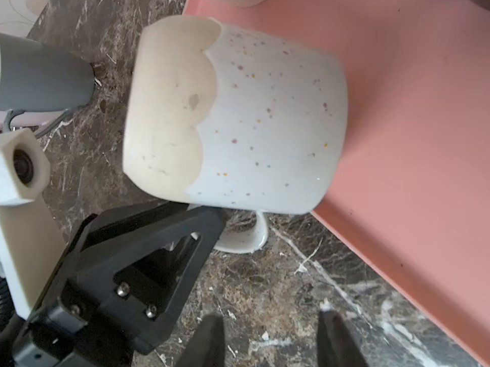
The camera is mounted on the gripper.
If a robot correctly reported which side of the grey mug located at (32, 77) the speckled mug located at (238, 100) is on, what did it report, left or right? right
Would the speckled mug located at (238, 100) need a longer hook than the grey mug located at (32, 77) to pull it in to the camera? no
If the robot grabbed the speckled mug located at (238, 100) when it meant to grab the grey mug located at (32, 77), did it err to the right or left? right
